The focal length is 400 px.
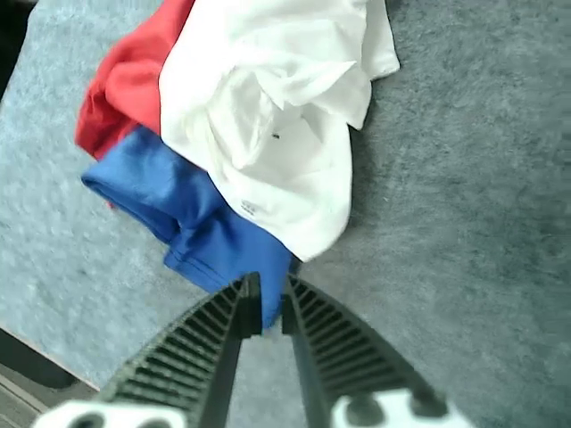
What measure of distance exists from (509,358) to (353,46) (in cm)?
21.9

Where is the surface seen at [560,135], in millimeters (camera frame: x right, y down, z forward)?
(175, -50, 256)

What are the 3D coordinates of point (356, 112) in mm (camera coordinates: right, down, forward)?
(49, -69, 271)

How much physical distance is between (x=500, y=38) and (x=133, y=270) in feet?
1.061

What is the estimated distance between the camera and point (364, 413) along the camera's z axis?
2.87 inches

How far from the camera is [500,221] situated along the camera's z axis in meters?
0.260

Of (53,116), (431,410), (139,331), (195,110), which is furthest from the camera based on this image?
(53,116)

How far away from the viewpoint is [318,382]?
8.4 cm

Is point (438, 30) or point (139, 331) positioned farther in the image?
point (139, 331)

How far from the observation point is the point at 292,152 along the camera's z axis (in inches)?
10.27

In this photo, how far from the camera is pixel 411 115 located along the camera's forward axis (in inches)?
11.16

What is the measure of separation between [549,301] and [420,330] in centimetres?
7.8

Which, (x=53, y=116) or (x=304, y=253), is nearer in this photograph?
(x=304, y=253)

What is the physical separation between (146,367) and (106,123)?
0.263 metres

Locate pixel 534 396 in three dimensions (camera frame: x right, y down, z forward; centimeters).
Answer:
(15.0, 10.8, 24.0)

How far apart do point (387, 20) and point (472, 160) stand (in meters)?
0.119

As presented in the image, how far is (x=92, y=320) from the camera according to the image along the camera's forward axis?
33.8 cm

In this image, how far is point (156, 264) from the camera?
0.328m

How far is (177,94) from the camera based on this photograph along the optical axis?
0.207 m

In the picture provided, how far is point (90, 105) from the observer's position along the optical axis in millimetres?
290

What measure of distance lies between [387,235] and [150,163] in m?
0.171

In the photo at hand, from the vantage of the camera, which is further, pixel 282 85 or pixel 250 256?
pixel 250 256

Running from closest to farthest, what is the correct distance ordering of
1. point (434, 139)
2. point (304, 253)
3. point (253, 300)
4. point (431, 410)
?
point (431, 410) < point (253, 300) < point (304, 253) < point (434, 139)
